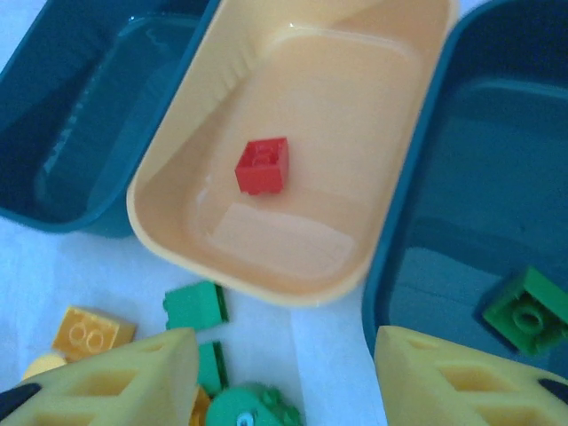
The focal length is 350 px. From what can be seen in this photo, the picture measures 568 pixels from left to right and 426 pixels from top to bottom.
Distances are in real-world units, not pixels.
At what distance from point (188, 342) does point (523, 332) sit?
0.198 metres

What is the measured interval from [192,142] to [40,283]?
0.179m

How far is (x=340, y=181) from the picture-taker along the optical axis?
0.259 m

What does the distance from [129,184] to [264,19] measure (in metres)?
0.180

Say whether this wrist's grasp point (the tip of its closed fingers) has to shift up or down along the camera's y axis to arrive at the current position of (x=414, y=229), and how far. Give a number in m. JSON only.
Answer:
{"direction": "up", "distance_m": 0.025}

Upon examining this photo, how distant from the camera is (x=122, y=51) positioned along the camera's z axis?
0.349 metres

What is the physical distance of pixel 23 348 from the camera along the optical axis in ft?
0.909

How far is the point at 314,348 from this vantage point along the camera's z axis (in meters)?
0.232

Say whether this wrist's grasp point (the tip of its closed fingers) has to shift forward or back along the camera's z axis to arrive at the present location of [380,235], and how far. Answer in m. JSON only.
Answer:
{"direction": "forward", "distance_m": 0.084}

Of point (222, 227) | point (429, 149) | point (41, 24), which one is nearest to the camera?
point (429, 149)

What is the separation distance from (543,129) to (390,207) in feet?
0.495

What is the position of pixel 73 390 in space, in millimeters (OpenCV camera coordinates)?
(-37, 32, 63)

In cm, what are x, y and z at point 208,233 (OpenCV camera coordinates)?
(-5.5, 1.5, 26.9)

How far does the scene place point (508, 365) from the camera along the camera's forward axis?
6.8 cm

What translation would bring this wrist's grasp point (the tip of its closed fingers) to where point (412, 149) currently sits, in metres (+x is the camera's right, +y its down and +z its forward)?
(0.069, -0.070, 0.093)

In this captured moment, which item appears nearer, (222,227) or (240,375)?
(240,375)

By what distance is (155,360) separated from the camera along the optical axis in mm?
71

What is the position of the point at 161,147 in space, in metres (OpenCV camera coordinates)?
(-0.080, -0.045, 0.235)

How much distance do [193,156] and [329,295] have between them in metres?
0.154

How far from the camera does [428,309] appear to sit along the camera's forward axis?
0.723ft

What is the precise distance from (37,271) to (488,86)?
0.390 m

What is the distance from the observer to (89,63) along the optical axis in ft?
1.096

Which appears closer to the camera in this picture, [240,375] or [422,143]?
[422,143]

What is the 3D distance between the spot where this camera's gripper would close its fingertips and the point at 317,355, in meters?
0.152

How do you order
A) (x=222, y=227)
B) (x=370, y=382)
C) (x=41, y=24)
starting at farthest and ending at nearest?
(x=41, y=24) > (x=222, y=227) > (x=370, y=382)

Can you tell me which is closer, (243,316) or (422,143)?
(422,143)

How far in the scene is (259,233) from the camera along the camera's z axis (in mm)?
261
